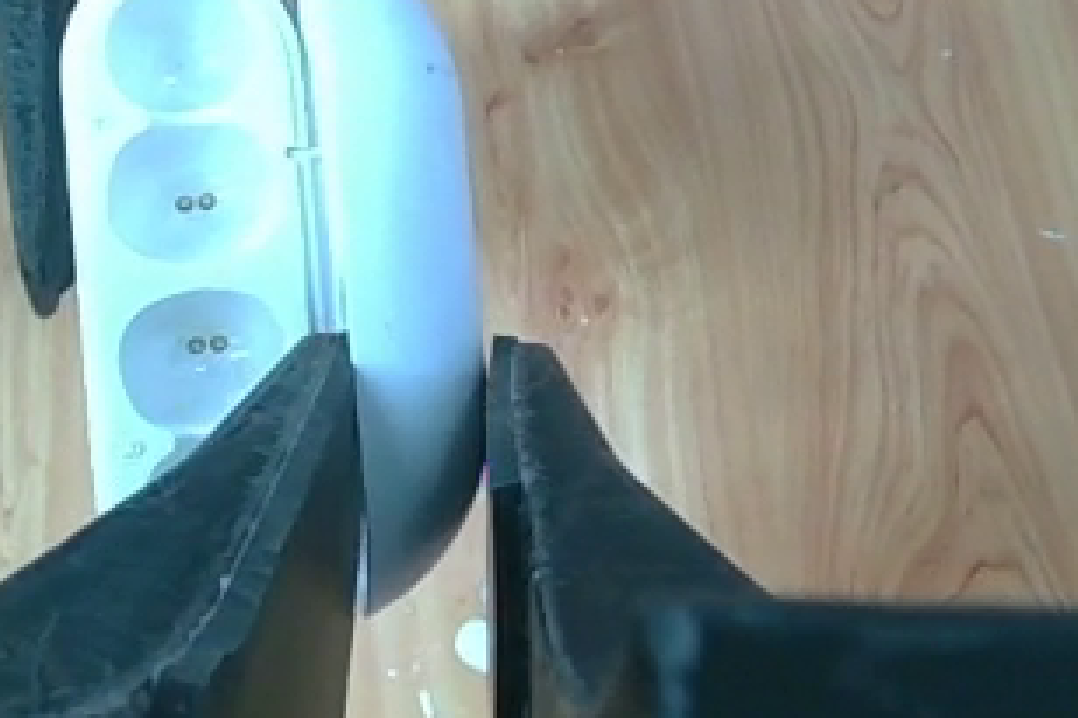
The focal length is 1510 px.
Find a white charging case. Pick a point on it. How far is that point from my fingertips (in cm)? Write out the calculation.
Where the fingertips would meet: pixel (407, 380), depth ≈ 14.9 cm
White charging case: pixel (260, 120), depth ≈ 14.4 cm
Forward = object depth - fingertip depth = 14.4 - 14.9 = -0.5 cm
Right of the fingertips ≈ -1.4 cm
Down from the fingertips ≈ -2.5 cm
Total distance = sqrt(forward^2 + right^2 + down^2) = sqrt((-0.5)^2 + (-1.4)^2 + (-2.5)^2) = 2.9 cm
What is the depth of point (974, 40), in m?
0.45
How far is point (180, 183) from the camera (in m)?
0.14
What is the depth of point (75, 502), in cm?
47.5
